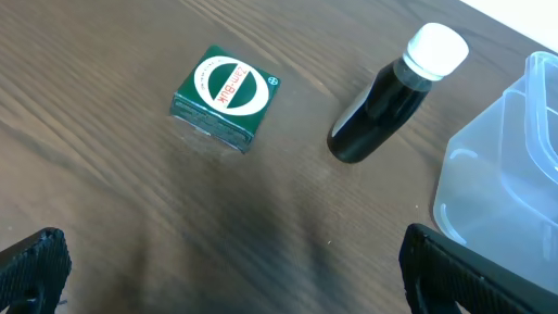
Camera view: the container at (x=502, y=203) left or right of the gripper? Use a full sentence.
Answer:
In the photo, the container at (x=502, y=203) is found to the right of the gripper.
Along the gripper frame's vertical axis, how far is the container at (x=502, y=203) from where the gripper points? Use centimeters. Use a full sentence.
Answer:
The up/down move of the end effector in its own frame that lines it up with the container at (x=502, y=203) is 7.2cm down.
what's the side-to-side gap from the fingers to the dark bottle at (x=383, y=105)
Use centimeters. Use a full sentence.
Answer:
The lateral offset of the dark bottle at (x=383, y=105) from the gripper fingertips is 10.4cm right.
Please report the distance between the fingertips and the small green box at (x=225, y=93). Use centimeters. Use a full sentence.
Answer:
The gap between the jaw tips and the small green box at (x=225, y=93) is about 16.5cm.
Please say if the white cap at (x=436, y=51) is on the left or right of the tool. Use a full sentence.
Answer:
Aligning the TCP with the white cap at (x=436, y=51) requires a shift to the right.
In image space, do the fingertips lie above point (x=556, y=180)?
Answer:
No.
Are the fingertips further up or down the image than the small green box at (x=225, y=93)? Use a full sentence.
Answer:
The fingertips are further down in the image.
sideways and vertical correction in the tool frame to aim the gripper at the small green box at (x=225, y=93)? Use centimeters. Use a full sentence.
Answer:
The sideways and vertical offset from the gripper's axis to the small green box at (x=225, y=93) is 0.1cm left and 2.1cm down.
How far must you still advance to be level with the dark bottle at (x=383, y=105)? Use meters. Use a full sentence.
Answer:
Looking down the gripper's axis, the fingertips are behind the dark bottle at (x=383, y=105) by 0.144m.
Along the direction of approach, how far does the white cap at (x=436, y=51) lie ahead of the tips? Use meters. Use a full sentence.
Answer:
The gripper's remaining advance to be level with the white cap at (x=436, y=51) is 0.129m.
